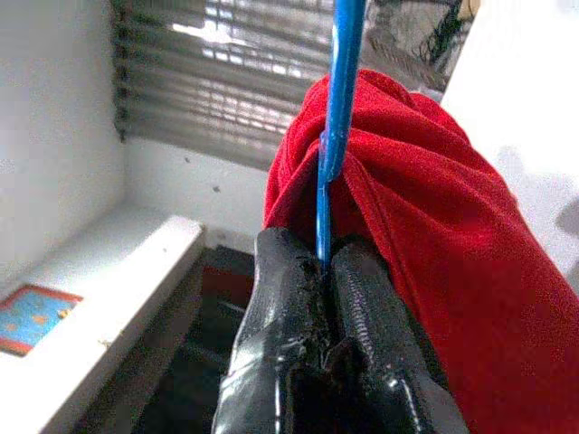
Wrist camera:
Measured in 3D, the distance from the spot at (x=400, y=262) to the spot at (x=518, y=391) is 4.9 cm.
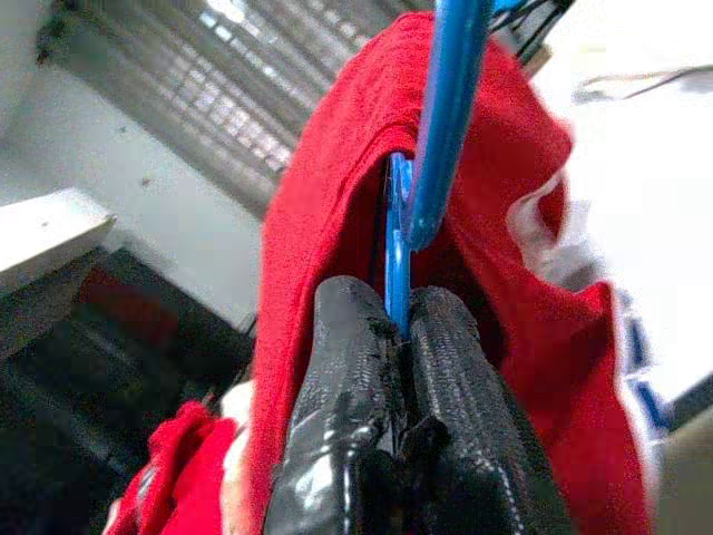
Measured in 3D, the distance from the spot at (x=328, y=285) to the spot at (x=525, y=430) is 4.4 cm.
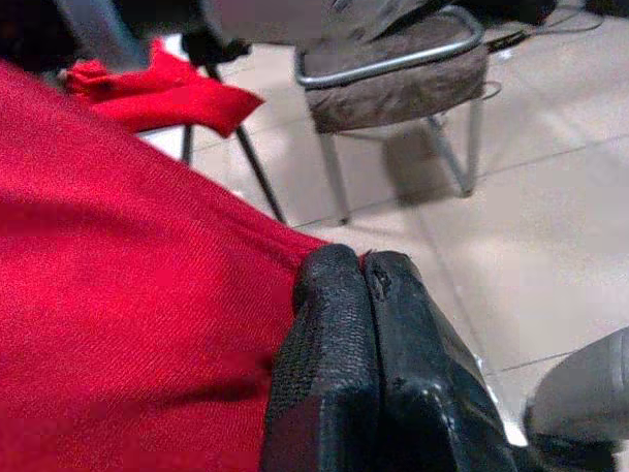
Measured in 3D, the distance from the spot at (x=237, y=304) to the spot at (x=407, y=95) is 84.1 cm.
